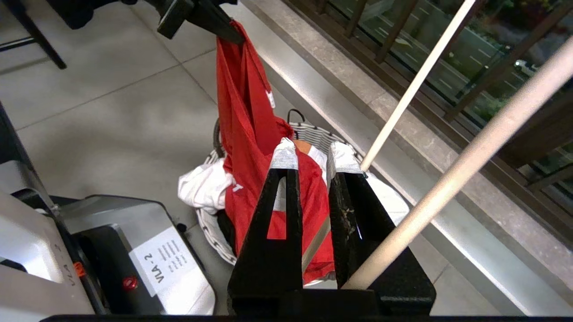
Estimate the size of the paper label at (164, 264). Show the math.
True span ≈ 10.1 cm
Opposite edges: (149, 239), (175, 281)
Span in the image = √((175 − 149)² + (281 − 239)²) = 49 px
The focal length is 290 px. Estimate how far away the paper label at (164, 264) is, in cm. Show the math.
Distance from the camera = focal length × true span ÷ span in the image = 290 × 10.1 ÷ 49 = 59.8 cm
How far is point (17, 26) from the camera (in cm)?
109.7
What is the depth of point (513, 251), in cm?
70.4
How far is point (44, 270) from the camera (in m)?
0.33
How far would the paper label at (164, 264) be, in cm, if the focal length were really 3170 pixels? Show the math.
Distance from the camera = focal length × true span ÷ span in the image = 3170 × 10.1 ÷ 49 = 653.4 cm
